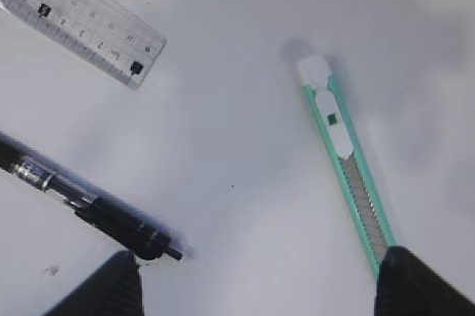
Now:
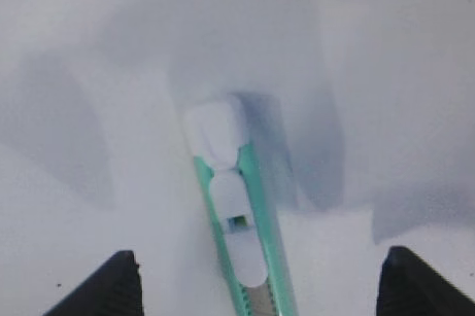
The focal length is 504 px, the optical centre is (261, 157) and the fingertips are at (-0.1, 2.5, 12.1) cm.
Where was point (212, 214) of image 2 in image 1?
[317, 115]
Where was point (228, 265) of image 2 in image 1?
[329, 145]
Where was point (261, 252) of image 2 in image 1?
[348, 136]
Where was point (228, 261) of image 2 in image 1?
[329, 143]
